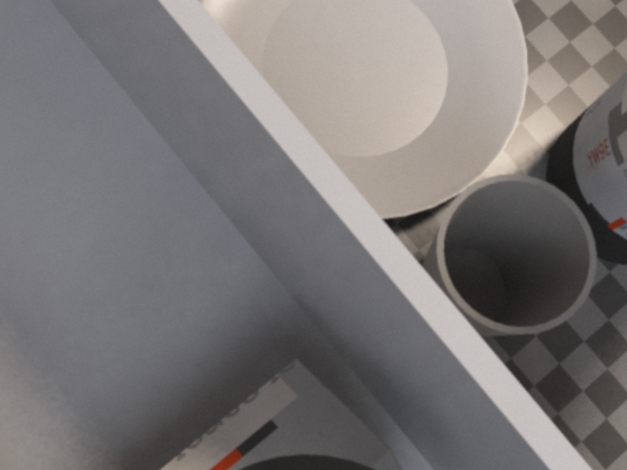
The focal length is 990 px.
Say the depth of the cup at 513,256.
[A] 48.8 cm [B] 79.8 cm
[A]
What is the true 3D distance from the plate at 388,76 to the cup at 513,256?
[A] 5.7 cm [B] 24.3 cm [C] 50.3 cm [D] 11.8 cm
[D]
Find the depth of point 449,288.
[A] 9.7 cm [B] 20.0 cm [C] 41.2 cm
[C]
How far into the scene is the plate at 388,76, counting from the camera?
[A] 110.6 cm [B] 52.6 cm
[B]
Which one's nearer, point 454,467 or point 5,12?
[A] point 5,12 [B] point 454,467
[B]
Has point 165,207 got more than 87 cm of space between it and the camera?
[A] Yes [B] No
[B]
